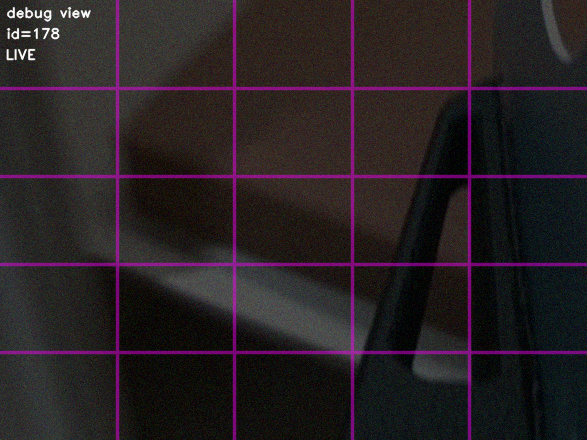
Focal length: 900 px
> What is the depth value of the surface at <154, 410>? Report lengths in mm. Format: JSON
{"result_mm": 1090}
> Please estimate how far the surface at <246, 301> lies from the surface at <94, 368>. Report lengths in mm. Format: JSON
{"result_mm": 131}
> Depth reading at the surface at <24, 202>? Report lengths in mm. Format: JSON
{"result_mm": 607}
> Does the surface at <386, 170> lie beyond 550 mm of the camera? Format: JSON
{"result": true}
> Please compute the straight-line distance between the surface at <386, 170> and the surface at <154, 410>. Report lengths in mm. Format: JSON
{"result_mm": 505}
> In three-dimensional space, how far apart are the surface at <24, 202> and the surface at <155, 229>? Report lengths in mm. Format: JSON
{"result_mm": 206}
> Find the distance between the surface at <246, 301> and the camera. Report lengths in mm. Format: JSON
{"result_mm": 759}
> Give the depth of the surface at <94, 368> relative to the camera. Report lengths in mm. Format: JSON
{"result_mm": 763}
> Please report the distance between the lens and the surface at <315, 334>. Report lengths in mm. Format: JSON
{"result_mm": 736}
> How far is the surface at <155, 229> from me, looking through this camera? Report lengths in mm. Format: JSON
{"result_mm": 805}
